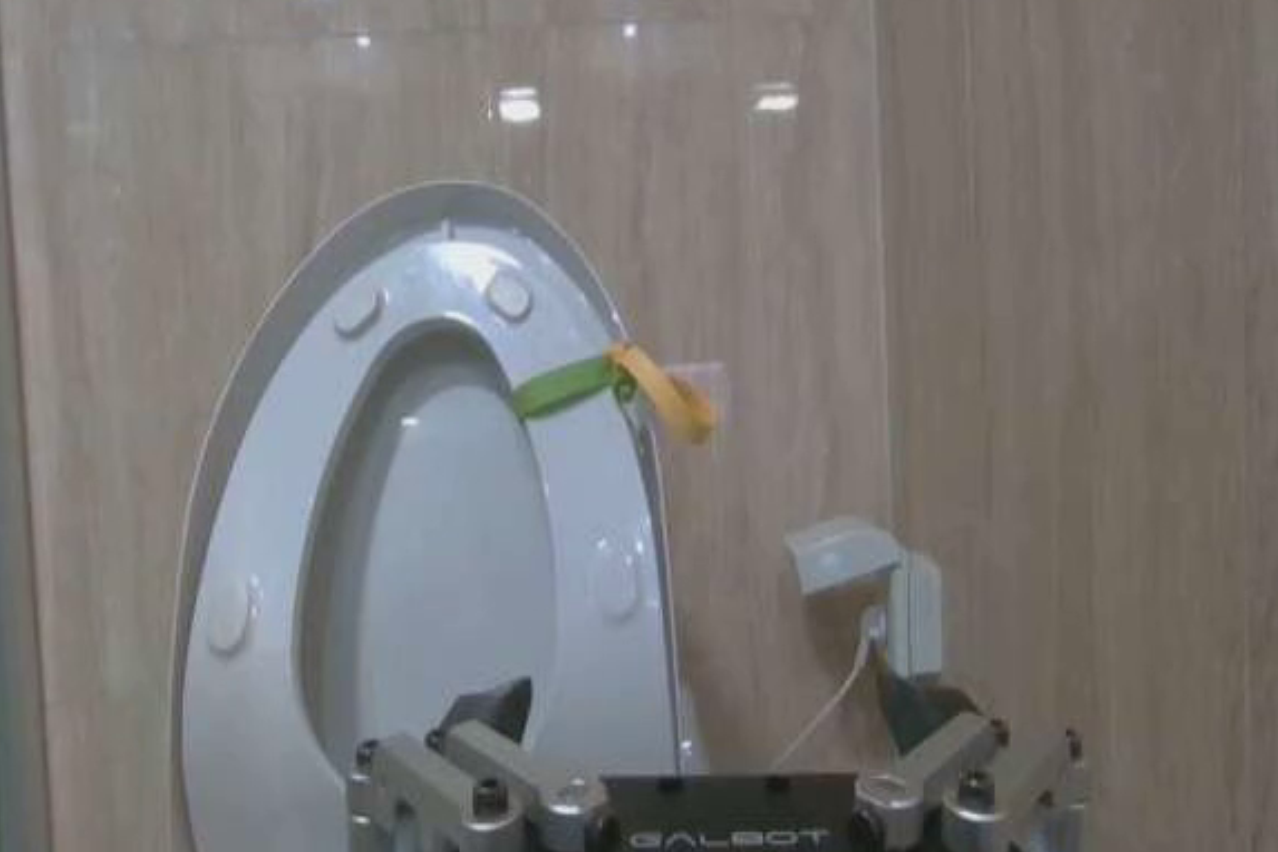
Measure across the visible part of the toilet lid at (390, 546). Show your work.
True size ≈ 37.6 cm
Edges: (182, 564), (660, 524)
Size in the image = √((660 − 182)² + (564 − 524)²) = 480 px
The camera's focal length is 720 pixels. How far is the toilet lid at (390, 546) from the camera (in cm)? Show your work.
Distance from the camera = focal length × true size / size in the image = 720 × 37.6 / 480 = 56.4 cm
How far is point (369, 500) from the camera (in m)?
0.618
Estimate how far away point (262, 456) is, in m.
0.582
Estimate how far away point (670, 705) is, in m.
0.541
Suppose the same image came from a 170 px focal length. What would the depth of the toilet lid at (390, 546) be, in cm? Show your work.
Distance from the camera = focal length × true size / size in the image = 170 × 37.6 / 480 = 13.3 cm
